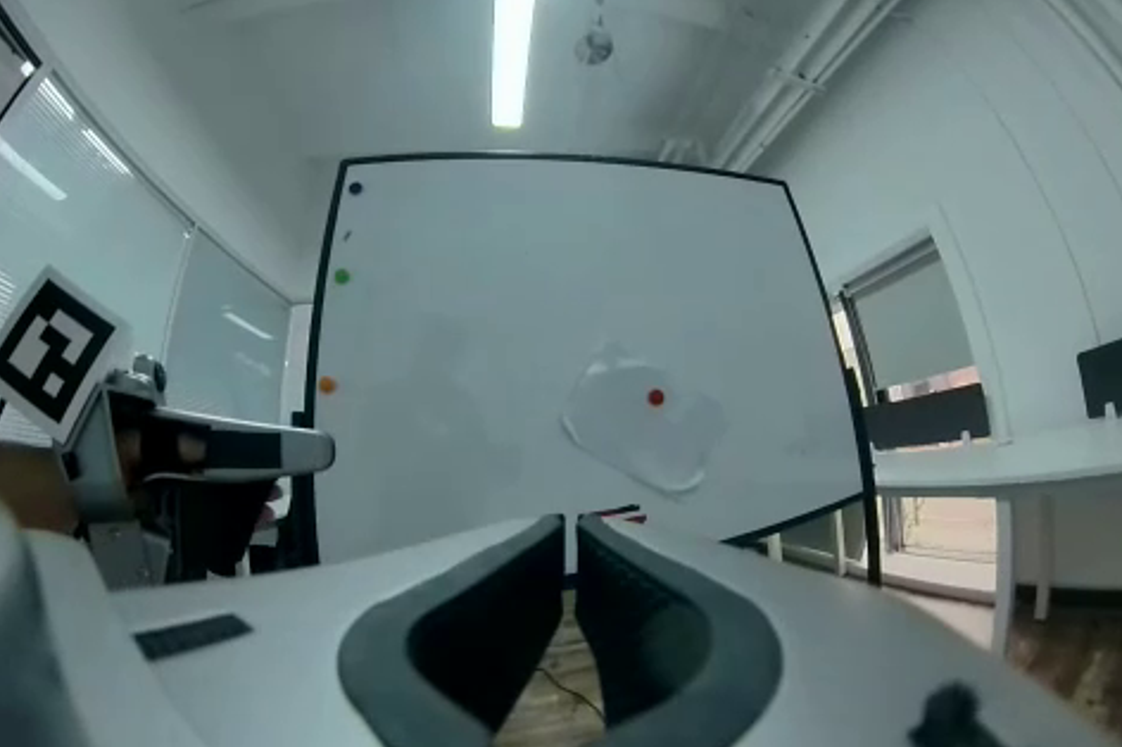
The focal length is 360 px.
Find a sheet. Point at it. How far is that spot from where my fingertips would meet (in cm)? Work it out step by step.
Where the fingertips would meet: pixel (546, 508), depth ≈ 10.7 cm
Sheet: pixel (640, 422), depth ≈ 65.0 cm
Ahead = object depth - fingertip depth = 65.0 - 10.7 = 54.3 cm
Right of the fingertips ≈ 14.1 cm
Down from the fingertips ≈ 10.0 cm
Total distance = sqrt(ahead^2 + right^2 + down^2) = sqrt(54.3^2 + 14.1^2 + 10.0^2) = 57.0 cm
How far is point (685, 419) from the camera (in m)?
0.67
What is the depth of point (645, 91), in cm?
246.1
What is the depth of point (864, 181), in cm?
159.4
